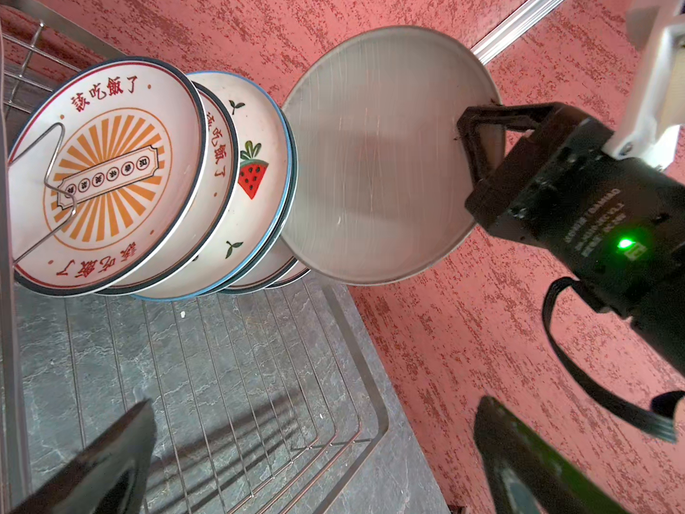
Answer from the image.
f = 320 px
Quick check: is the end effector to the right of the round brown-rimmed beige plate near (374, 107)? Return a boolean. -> false
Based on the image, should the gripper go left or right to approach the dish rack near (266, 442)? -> left
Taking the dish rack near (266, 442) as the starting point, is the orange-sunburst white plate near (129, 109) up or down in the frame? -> up
